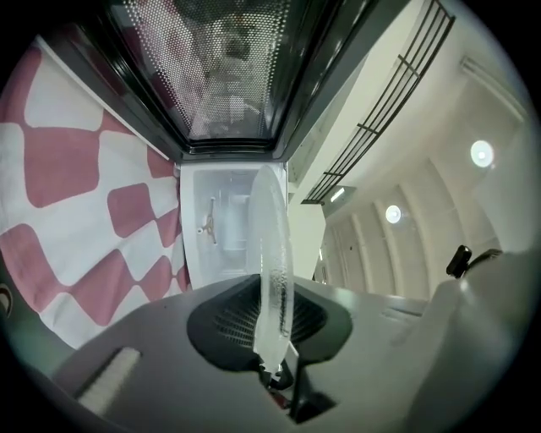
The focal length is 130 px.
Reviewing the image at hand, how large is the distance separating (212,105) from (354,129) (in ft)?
9.380

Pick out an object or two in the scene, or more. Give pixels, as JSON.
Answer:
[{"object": "glass turntable plate", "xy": [270, 246]}]

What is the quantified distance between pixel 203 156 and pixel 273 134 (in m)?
0.129

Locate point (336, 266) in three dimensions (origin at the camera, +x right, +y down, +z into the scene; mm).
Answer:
(3054, 2256, 5031)

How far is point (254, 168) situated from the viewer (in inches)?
10.27

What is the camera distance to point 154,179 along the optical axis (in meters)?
0.166

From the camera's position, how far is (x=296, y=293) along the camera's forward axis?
0.262ft

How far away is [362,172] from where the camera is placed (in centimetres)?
284.3

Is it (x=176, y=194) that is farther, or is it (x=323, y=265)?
(x=323, y=265)

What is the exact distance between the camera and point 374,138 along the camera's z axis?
6.301 ft

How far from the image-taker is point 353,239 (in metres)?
4.497

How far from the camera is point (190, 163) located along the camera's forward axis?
0.227 m

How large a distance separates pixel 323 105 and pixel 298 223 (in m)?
3.520

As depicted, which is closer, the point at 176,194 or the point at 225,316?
the point at 225,316

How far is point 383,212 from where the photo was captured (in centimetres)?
346.1

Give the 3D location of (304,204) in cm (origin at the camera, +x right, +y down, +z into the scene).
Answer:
(112.4, -34.4, 377.1)

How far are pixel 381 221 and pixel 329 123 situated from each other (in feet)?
12.214

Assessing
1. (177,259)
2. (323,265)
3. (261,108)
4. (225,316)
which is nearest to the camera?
(225,316)
